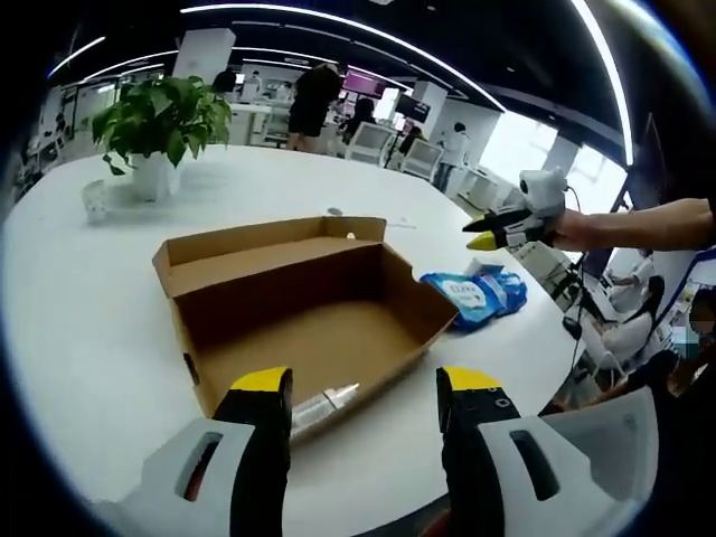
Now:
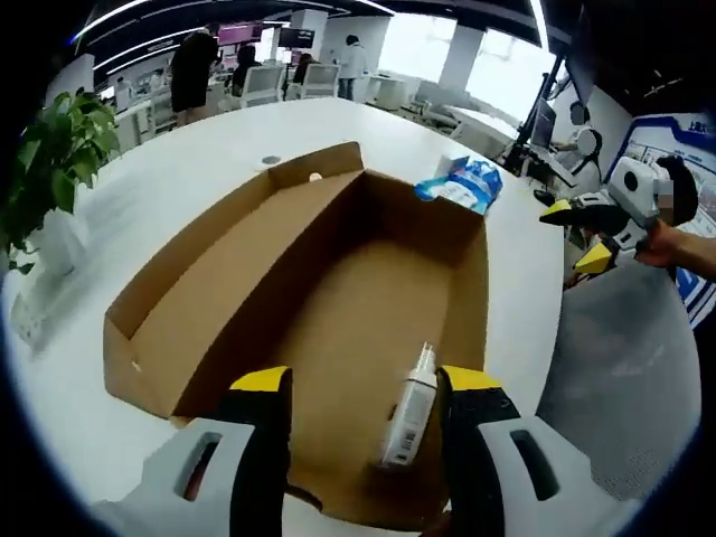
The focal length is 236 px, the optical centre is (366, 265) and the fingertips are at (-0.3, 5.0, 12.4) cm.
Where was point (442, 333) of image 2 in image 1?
[376, 385]
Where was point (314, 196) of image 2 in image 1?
[335, 246]
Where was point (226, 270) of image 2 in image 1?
[252, 261]
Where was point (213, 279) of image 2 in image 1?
[241, 262]
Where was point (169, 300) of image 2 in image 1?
[207, 262]
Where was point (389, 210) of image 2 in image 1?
[389, 281]
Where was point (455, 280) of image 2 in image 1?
[416, 355]
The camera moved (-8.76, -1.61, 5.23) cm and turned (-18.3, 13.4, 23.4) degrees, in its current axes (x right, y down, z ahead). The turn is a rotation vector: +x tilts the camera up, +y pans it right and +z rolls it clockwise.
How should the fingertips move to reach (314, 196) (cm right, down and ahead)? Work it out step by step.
Match in image 1: (335, 246)
Lens distortion: small
Without the rotation = (335, 246) rotated by (18.3, -13.4, -23.4) degrees = (250, 192)
Disparity in x = 250 − 314 = -64 px
Pixels from centre = 250 − 366 = -116 px
Depth = (focal length × move right − pixels from centre × move ahead) ÷ disparity = (236 × (-8.76) − (-116) × 5.23) ÷ (-64) = (-2067.36 − (-606.68)) ÷ (-64) = -1460.68 ÷ (-64) = 22.8 cm
Right of the camera ≈ -5.3 cm
Down from the camera ≈ -7.0 cm
From the fingertips = (right, down, depth) − fingertips = (-5.3, -7.0, 22.8) − (-0.3, 5.0, 12.4) = (-5.0, -12.0, 10.4) cm
Between the fingers? no
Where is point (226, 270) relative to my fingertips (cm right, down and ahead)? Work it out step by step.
Match in image 1: (252, 261)
Lens distortion: large, but it has little effect on this depth
Without the rotation = (252, 261) rotated by (18.3, -13.4, -23.4) degrees = (164, 246)
Disparity in x = 164 − 226 = -62 px
Pixels from centre = 164 − 366 = -202 px
Depth = (focal length × move right − pixels from centre × move ahead) ÷ disparity = (236 × (-8.76) − (-202) × 5.23) ÷ (-62) = (-2067.36 − (-1056.46)) ÷ (-62) = -1010.9 ÷ (-62) = 16.3 cm
Right of the camera ≈ -11.1 cm
Down from the camera ≈ 0.3 cm
From the fingertips = (right, down, depth) − fingertips = (-11.1, 0.3, 16.3) − (-0.3, 5.0, 12.4) = (-10.8, -4.7, 3.9) cm
Between the fingers? no
